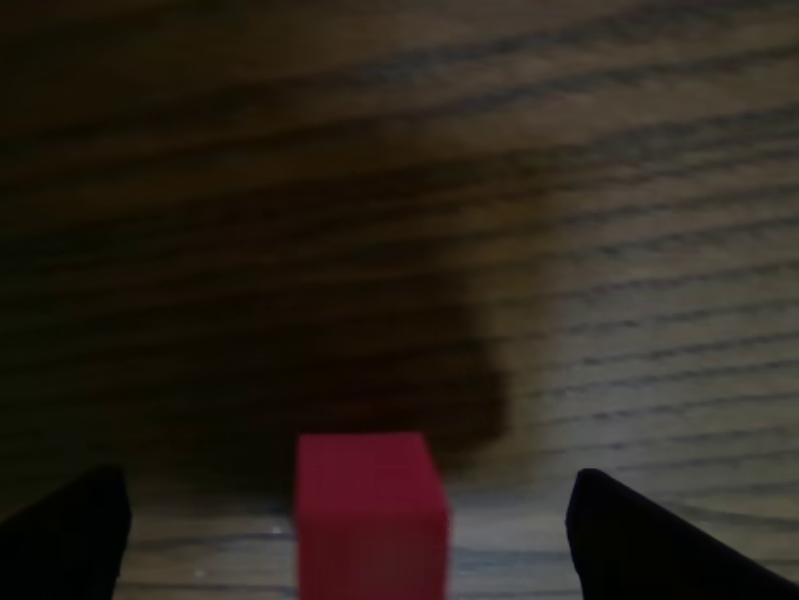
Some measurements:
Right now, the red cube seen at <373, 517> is 22 mm from the gripper tips.
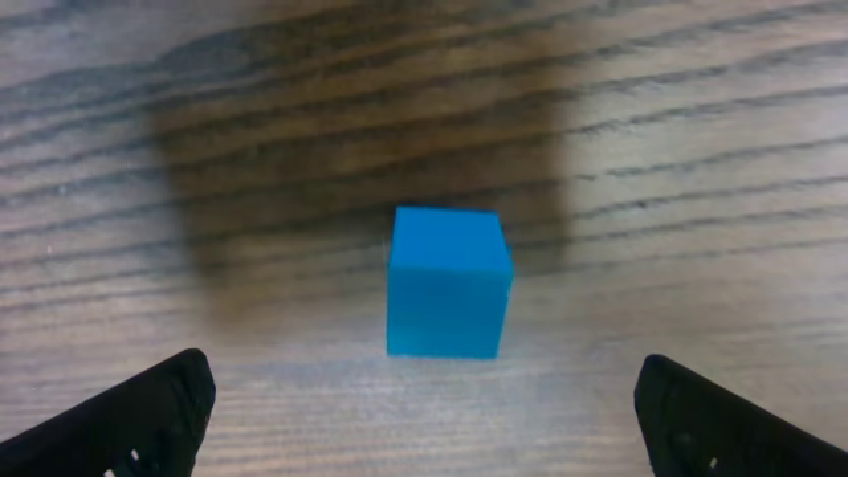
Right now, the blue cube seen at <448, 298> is 21 mm from the gripper tips.
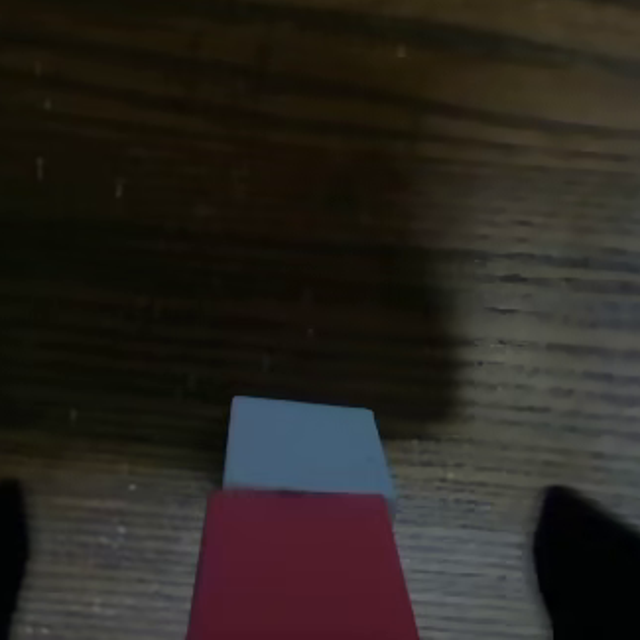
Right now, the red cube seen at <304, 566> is 18 mm from the gripper tips.
